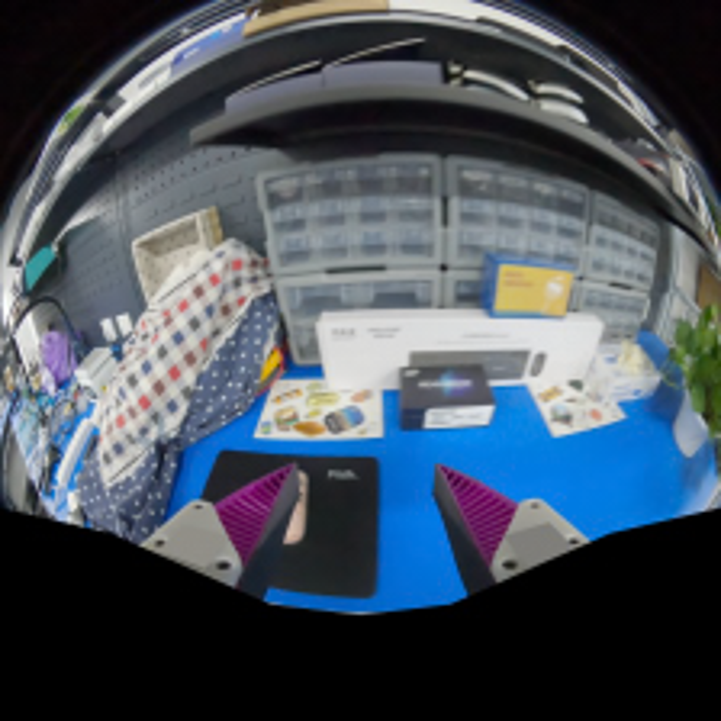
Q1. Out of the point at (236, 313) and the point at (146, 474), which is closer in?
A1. That's the point at (146, 474).

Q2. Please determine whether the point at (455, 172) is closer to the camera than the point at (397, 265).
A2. Yes.

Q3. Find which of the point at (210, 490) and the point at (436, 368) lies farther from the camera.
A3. The point at (436, 368).

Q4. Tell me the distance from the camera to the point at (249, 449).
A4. Depth: 41.8 centimeters.

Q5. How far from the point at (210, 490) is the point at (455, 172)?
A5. Somewhere around 59.9 centimeters.

